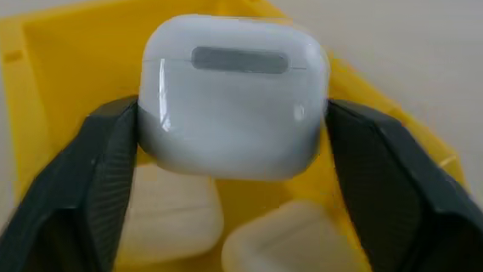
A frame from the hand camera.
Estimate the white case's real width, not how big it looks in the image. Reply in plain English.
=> roughly 5.2 centimetres
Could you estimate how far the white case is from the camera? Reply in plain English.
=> 8.9 centimetres.
